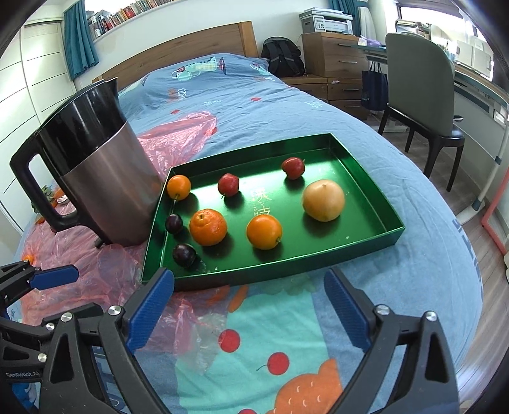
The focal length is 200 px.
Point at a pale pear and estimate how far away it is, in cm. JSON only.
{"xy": [323, 200], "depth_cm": 20.5}
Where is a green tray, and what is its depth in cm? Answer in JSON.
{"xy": [386, 237], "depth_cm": 16.8}
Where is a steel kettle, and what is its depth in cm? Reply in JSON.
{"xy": [105, 178], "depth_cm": 19.3}
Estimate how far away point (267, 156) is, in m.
0.333
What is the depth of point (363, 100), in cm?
117.0
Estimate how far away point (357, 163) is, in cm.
24.4
